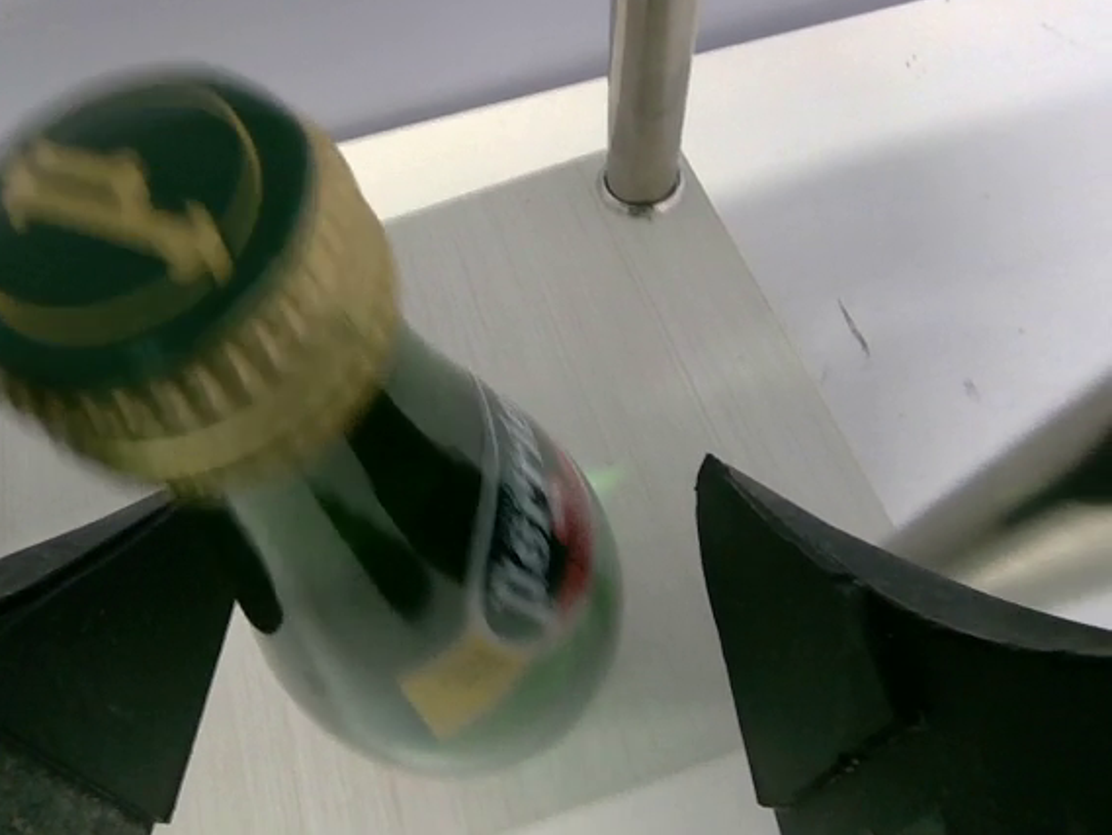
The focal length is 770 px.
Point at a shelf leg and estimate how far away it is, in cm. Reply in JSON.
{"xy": [653, 57], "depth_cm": 21.7}
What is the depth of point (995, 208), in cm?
31.5
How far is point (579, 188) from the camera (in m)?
0.26
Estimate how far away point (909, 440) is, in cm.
27.7
